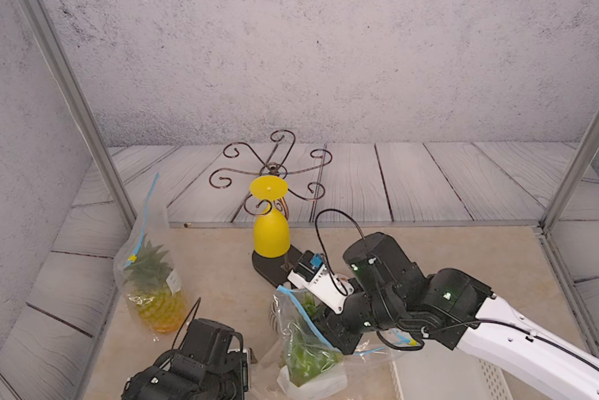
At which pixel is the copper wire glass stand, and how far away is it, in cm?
(275, 263), 111.8 cm
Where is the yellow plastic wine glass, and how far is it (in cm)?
(271, 229), 91.9 cm
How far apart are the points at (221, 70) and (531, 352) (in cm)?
81.8
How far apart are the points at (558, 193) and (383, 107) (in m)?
0.552
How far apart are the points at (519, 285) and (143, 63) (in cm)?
101.7
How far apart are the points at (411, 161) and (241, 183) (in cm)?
47.6
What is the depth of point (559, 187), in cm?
116.5
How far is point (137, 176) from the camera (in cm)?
115.0
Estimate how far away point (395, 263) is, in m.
0.524
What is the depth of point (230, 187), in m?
0.855
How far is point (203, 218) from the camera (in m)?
1.269
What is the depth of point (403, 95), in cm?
98.7
